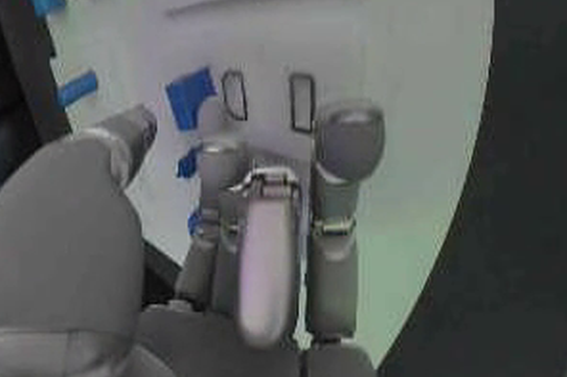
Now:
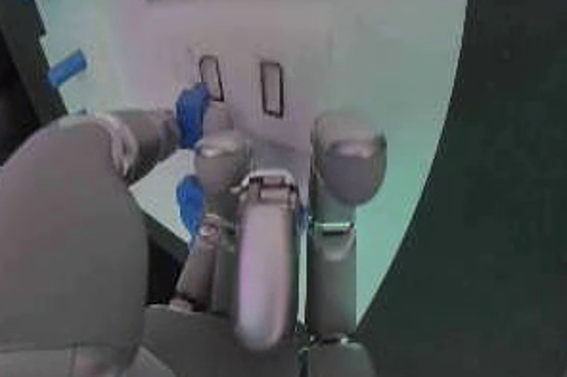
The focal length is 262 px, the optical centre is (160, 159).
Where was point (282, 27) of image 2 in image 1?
[313, 37]
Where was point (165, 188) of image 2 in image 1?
[178, 222]
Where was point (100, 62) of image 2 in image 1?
[113, 82]
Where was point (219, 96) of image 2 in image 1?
[243, 115]
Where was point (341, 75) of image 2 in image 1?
[373, 86]
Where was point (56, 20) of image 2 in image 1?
[68, 39]
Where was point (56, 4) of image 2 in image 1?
[69, 24]
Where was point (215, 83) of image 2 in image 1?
[239, 101]
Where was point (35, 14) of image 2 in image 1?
[46, 35]
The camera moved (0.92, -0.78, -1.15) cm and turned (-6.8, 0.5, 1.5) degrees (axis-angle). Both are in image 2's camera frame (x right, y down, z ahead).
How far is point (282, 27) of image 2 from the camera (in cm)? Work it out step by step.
Same point in image 1: (313, 37)
Lens distortion: too large to triangulate
Depth by eye ≈ 10.2 cm
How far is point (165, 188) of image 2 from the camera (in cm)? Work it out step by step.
Same point in image 1: (178, 222)
Lens distortion: too large to triangulate
Depth by eye ≈ 28.8 cm
